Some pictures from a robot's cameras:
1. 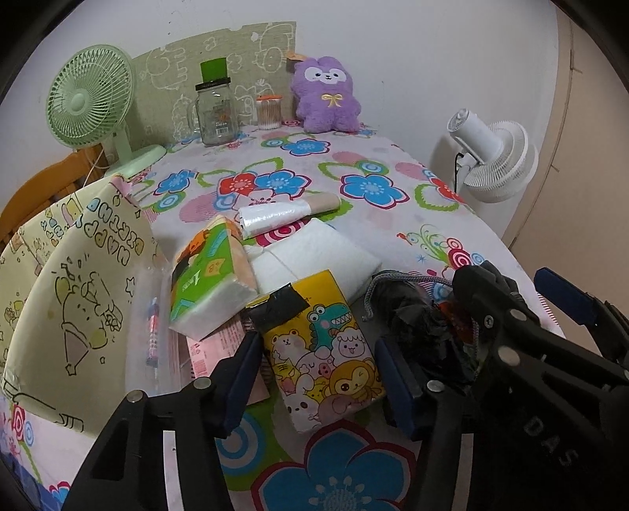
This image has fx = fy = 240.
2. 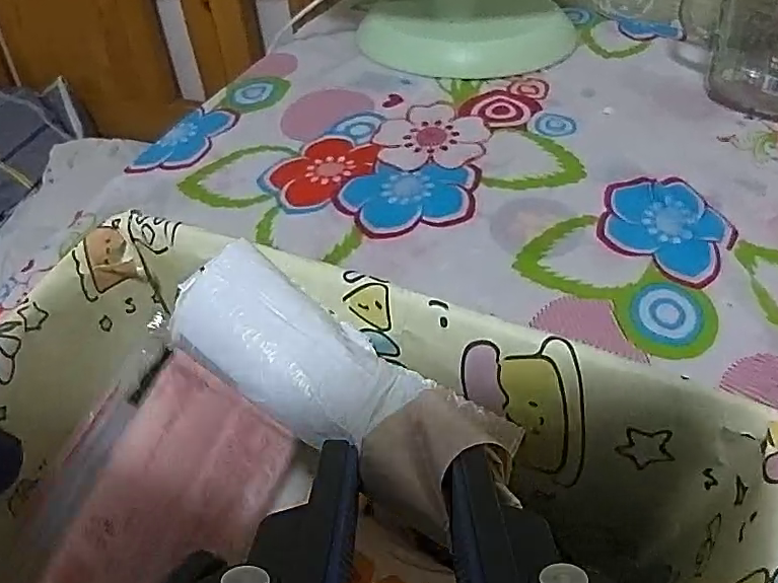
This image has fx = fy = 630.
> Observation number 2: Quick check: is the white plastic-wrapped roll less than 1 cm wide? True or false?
false
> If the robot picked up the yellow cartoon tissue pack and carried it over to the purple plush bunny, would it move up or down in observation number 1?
up
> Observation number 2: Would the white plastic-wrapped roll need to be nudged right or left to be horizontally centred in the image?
right
